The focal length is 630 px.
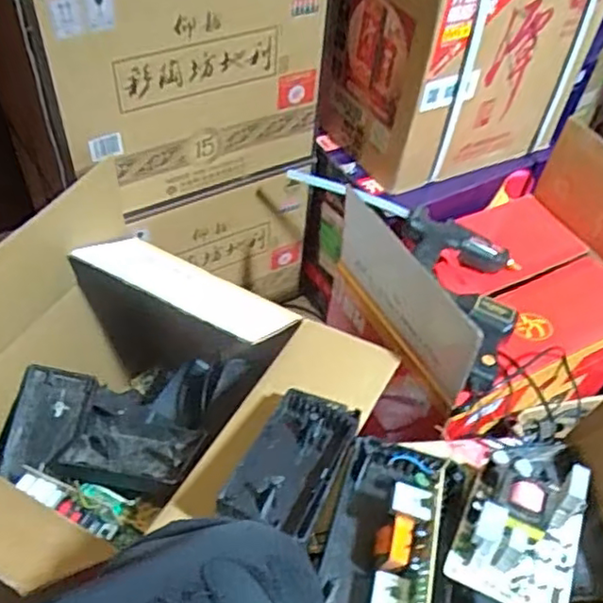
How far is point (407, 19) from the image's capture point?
2.718ft

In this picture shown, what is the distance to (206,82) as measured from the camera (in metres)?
0.827

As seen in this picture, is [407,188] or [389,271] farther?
[407,188]

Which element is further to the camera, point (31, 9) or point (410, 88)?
point (410, 88)

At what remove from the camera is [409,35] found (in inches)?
33.25

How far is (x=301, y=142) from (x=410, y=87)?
0.193 metres

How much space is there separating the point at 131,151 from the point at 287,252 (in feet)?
1.244

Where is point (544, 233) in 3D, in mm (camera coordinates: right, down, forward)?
(372, -99, 995)

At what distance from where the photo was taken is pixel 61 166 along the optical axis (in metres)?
0.787

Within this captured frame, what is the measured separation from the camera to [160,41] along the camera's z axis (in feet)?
2.432

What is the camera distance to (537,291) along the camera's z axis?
94.5 centimetres

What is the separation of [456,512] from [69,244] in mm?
563

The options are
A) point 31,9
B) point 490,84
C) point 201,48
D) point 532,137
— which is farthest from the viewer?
point 532,137

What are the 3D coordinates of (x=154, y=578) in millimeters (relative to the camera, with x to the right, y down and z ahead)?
(-91, 172, 374)

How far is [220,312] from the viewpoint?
0.768m

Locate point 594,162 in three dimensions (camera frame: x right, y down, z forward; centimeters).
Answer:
(41.3, -18.9, 92.5)

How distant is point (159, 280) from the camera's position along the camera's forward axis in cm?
79.9

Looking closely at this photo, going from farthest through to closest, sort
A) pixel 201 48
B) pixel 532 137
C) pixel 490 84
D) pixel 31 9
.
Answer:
pixel 532 137 > pixel 490 84 > pixel 201 48 > pixel 31 9

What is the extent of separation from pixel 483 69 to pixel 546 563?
622mm

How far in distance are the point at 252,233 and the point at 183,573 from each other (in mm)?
735

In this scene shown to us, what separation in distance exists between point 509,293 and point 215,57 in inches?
20.04

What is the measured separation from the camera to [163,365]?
1004 millimetres

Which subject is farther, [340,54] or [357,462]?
[340,54]
